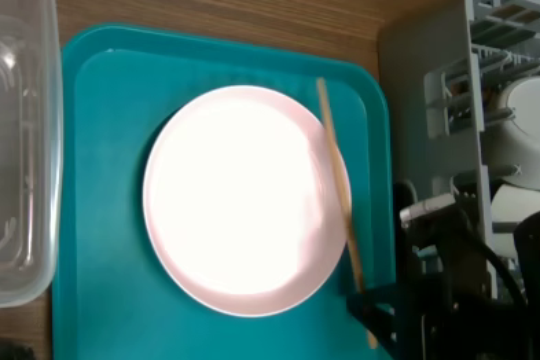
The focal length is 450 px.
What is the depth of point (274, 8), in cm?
41.0
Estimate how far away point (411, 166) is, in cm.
43.1
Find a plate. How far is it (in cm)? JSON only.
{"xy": [242, 209], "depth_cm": 37.4}
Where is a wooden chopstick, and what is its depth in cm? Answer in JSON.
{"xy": [337, 165], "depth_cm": 39.7}
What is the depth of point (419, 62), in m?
0.419
